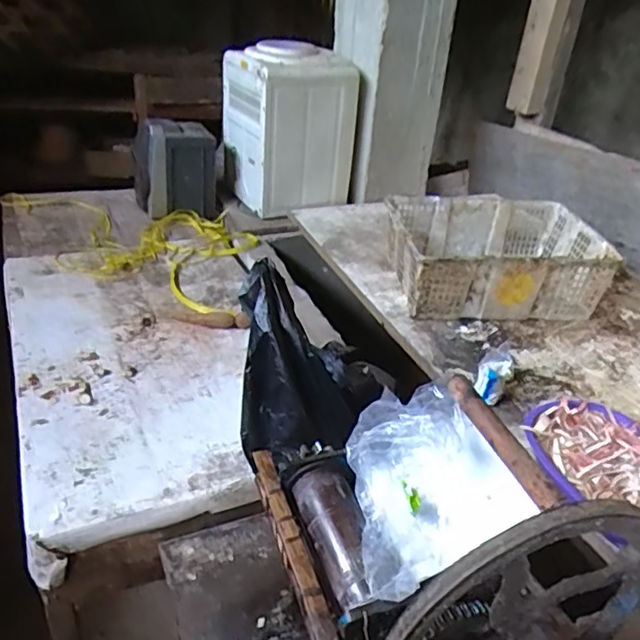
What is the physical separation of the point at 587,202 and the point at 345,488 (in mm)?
1465

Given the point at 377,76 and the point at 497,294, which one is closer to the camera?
the point at 497,294

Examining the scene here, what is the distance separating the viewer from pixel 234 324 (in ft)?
4.188

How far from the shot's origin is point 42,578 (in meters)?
0.811

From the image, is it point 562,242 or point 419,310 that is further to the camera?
point 562,242

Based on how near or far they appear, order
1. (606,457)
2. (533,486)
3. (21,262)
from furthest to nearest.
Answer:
(21,262) > (606,457) > (533,486)

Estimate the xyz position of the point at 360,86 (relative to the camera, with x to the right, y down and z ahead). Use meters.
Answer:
(0.111, -0.643, 1.612)

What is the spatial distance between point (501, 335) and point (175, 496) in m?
0.752

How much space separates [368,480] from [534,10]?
1.752 metres

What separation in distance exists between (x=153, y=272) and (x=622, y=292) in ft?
3.859

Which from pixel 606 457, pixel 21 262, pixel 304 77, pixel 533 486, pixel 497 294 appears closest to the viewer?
pixel 533 486

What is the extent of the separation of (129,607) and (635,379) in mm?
1147

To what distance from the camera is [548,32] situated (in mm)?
1763

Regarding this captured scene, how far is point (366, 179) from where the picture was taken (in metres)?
1.820

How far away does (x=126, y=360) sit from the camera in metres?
1.141

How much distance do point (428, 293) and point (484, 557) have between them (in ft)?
2.944

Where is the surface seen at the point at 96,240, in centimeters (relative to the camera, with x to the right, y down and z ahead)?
(-58.7, -20.9, 153.8)

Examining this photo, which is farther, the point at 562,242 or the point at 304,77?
the point at 304,77

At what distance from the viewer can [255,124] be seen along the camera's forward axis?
1.615 meters

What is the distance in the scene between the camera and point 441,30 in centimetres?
164.8

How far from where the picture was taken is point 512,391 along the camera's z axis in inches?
43.07

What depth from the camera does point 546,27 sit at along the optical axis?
1.758 m

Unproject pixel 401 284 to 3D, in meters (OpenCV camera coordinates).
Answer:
(0.193, -0.083, 1.378)
